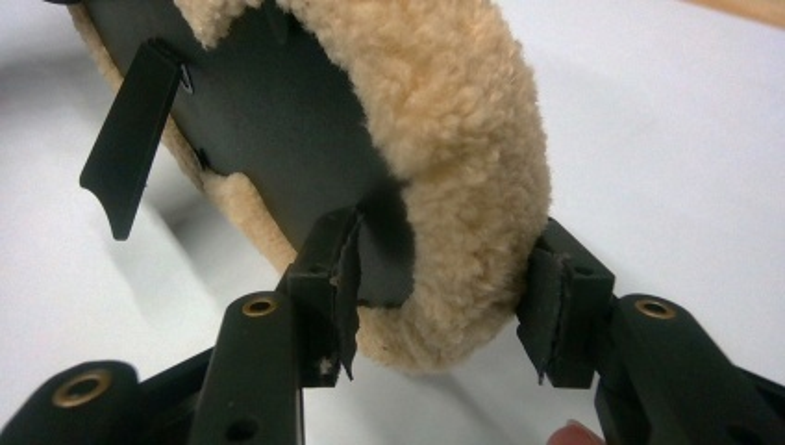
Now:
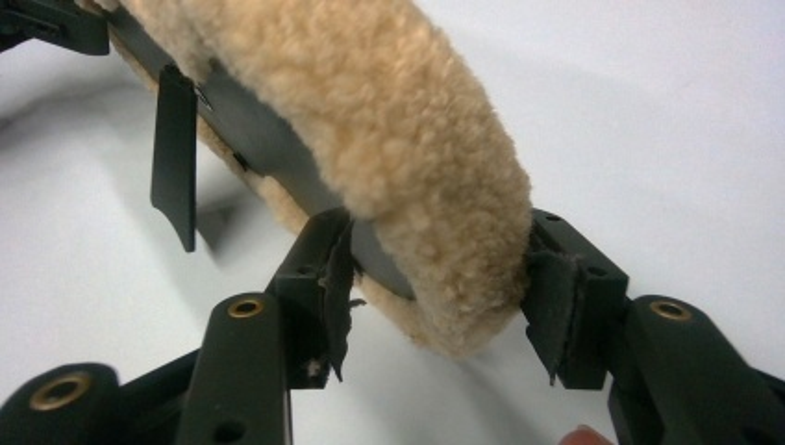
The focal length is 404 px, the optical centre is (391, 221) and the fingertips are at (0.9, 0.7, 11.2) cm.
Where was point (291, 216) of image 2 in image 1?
[255, 217]
